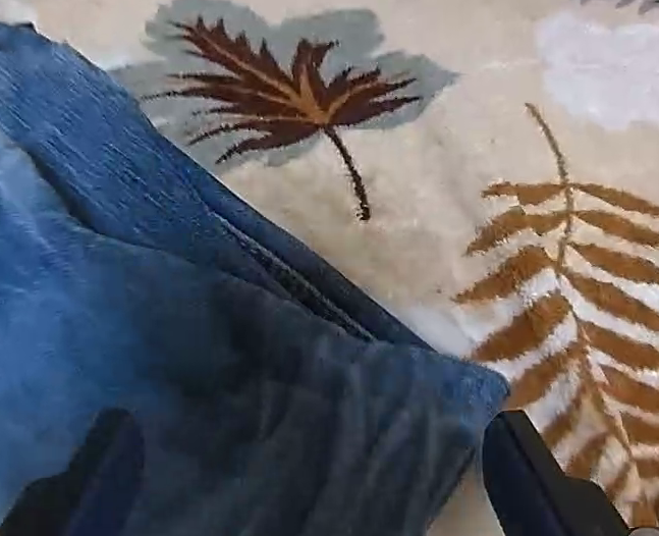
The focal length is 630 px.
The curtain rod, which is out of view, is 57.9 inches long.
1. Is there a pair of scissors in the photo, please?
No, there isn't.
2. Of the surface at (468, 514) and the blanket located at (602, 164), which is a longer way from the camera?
The blanket located at (602, 164)
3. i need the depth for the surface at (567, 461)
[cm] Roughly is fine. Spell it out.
Eighteen centimetres
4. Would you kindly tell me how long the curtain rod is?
57.9 inches
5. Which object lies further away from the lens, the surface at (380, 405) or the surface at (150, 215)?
The surface at (150, 215)
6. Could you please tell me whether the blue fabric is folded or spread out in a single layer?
It is folded.
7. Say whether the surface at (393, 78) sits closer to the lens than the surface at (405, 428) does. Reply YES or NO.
NO
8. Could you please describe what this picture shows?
A piece of blue fabric lies on a cream-coloured, leaf-patterned cloth surface, with two dark gripper fingers visible at the bottom edge.
